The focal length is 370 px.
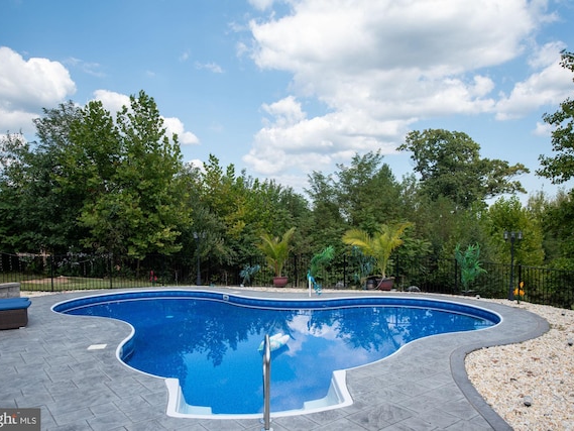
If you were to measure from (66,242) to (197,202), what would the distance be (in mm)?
5534

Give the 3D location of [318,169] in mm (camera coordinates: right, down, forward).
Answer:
(1605, -2369, 18802)

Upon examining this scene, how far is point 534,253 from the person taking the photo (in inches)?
669

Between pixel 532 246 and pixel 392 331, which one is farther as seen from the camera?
pixel 532 246

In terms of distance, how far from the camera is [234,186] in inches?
714

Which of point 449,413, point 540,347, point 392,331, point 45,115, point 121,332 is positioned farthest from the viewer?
point 45,115

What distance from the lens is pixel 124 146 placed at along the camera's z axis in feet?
49.0

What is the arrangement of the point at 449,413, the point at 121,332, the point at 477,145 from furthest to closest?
the point at 477,145 > the point at 121,332 > the point at 449,413

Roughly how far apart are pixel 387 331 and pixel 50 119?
16955 millimetres

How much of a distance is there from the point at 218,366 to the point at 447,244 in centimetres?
1299

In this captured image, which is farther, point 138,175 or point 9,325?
point 138,175

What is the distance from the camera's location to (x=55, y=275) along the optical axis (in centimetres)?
1577

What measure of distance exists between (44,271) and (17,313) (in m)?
10.1

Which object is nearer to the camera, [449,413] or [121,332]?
[449,413]

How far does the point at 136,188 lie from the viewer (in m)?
14.7

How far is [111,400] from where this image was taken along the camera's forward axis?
4.11 m

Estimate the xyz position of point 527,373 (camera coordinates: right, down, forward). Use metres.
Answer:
(3.21, 2.11, 4.86)

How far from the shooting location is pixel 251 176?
72.0 ft

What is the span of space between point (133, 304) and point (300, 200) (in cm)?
1184

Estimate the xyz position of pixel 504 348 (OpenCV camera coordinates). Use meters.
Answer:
(3.57, 2.18, 5.98)

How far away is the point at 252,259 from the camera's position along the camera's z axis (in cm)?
1645

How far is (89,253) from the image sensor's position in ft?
53.4

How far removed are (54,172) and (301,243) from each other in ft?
36.3
